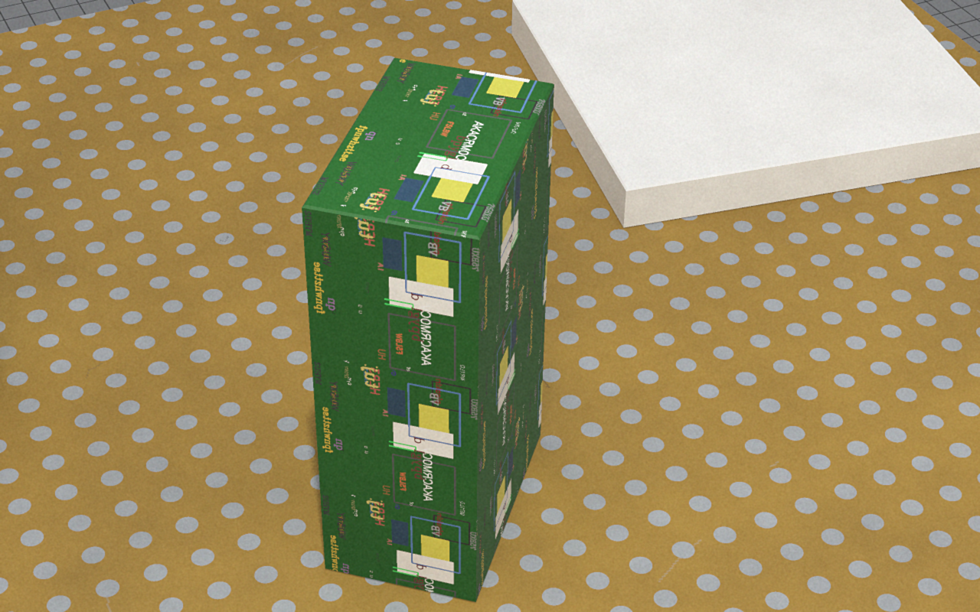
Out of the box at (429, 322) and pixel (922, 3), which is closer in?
box at (429, 322)

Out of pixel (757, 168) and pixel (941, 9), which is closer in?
pixel (757, 168)

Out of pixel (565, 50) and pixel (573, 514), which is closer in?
pixel (573, 514)

